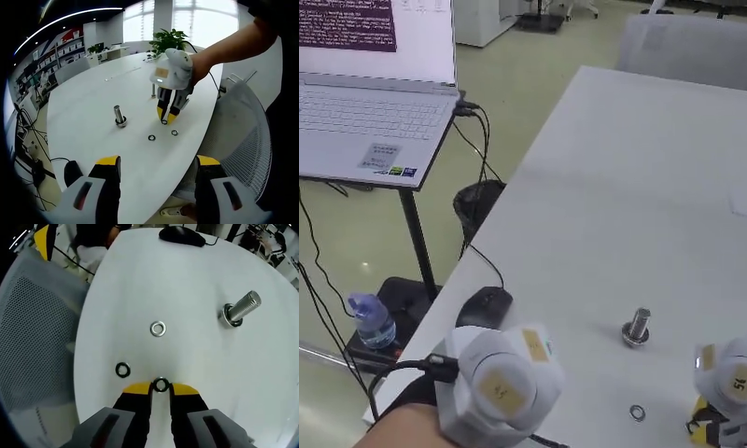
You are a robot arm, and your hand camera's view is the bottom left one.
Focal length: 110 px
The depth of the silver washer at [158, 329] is 137 millimeters.
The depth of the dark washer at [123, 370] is 128 millimeters.
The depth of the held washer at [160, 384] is 122 millimeters.
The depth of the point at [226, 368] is 119 millimeters.
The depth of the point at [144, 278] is 158 millimeters.
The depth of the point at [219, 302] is 141 millimeters.
